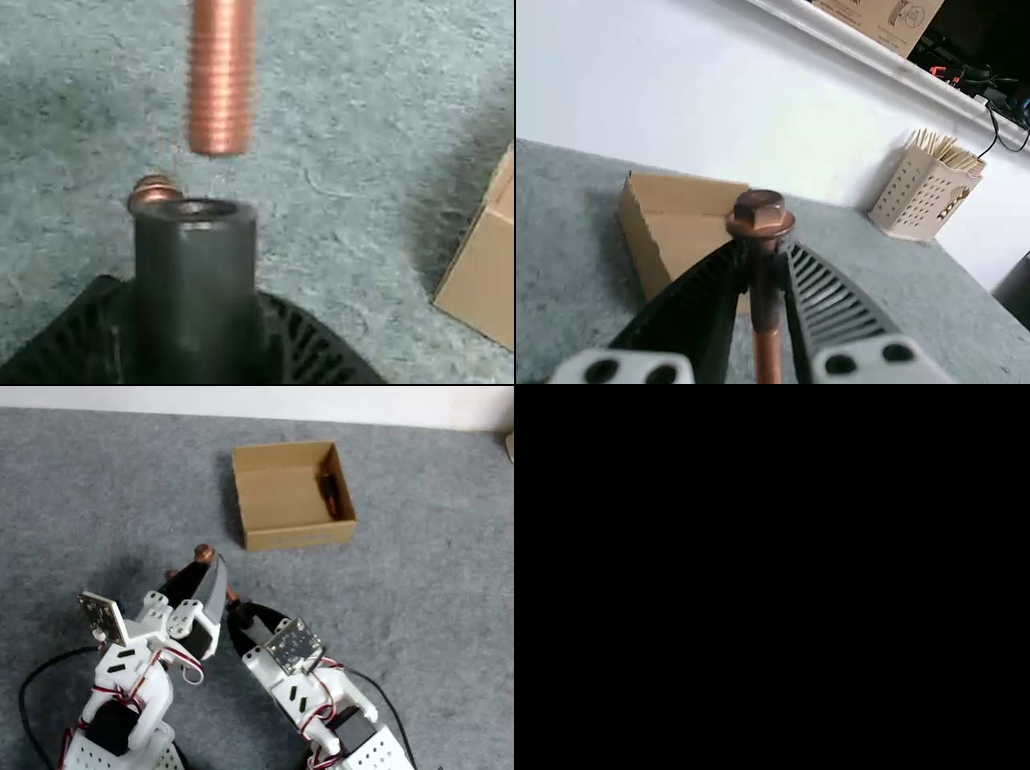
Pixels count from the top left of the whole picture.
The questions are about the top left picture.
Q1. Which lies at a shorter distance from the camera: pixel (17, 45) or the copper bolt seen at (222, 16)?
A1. The copper bolt seen at (222, 16).

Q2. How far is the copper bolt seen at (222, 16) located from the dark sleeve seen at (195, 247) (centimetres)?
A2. 3.5 centimetres.

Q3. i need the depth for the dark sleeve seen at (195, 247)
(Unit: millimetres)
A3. 110 millimetres.

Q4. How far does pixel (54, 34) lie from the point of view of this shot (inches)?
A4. 13.8 inches.

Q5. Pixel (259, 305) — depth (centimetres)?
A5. 12.1 centimetres.

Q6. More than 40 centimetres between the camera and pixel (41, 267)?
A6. Nope.

